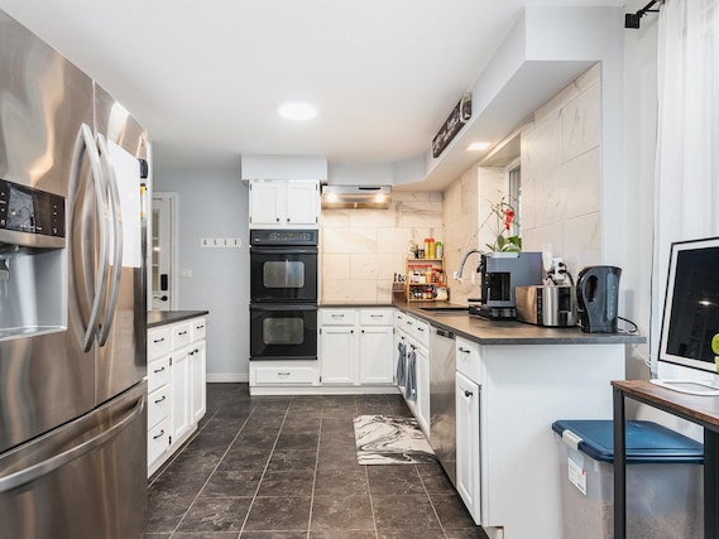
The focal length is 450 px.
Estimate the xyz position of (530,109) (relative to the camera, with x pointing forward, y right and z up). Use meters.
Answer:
(2.68, 1.01, 0.95)

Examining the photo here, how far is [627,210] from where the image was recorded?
2077 millimetres

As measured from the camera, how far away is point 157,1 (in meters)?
1.95

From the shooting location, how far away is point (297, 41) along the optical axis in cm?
230

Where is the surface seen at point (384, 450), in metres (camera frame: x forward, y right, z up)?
(2.97, 0.16, -1.20)

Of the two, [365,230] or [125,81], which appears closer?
[125,81]

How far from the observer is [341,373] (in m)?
4.43

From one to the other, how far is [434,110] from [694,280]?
2.28 m

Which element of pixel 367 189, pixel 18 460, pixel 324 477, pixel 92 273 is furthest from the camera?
pixel 367 189

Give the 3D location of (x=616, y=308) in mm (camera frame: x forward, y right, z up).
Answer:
(1969, 1105, -169)

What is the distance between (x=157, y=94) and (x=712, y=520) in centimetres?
343

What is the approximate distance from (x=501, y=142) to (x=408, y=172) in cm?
142

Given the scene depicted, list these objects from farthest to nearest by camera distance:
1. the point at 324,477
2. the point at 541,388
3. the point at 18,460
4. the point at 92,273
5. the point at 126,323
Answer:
1. the point at 324,477
2. the point at 541,388
3. the point at 126,323
4. the point at 92,273
5. the point at 18,460

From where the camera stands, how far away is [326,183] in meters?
4.70

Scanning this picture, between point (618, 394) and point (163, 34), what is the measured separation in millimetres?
2493

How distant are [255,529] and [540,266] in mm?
2039

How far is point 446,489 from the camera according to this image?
7.99ft

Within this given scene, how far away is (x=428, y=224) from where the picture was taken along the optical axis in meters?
5.12

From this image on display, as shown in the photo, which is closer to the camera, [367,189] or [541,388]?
[541,388]

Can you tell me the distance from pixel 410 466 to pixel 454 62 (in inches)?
93.9

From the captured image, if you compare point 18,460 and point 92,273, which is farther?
point 92,273

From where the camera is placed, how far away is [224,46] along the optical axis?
2329 millimetres

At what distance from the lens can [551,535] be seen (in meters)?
1.82
